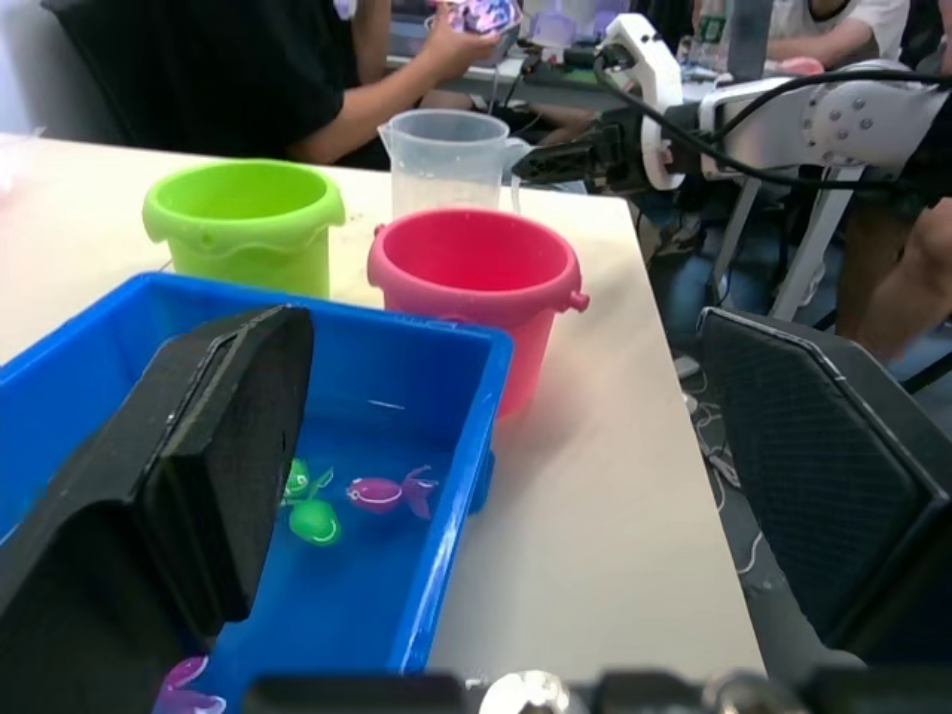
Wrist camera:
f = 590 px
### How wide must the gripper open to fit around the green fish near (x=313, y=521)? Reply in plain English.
The green fish near (x=313, y=521): about 20 millimeters.

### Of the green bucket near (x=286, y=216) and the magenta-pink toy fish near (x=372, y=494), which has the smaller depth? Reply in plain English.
It looks like the magenta-pink toy fish is nearer.

